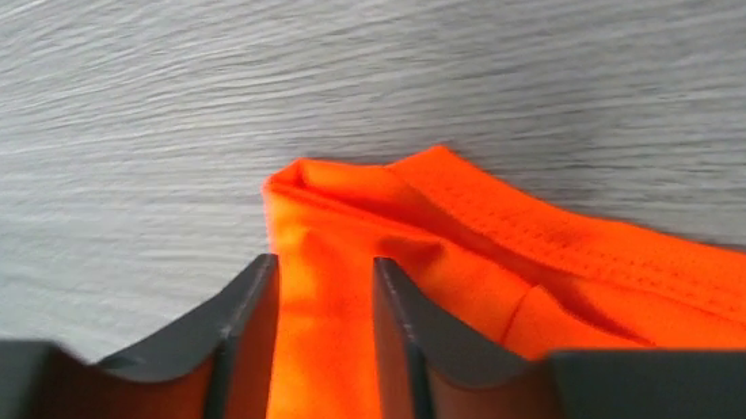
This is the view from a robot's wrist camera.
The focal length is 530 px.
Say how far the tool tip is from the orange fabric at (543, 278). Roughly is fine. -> 6 cm
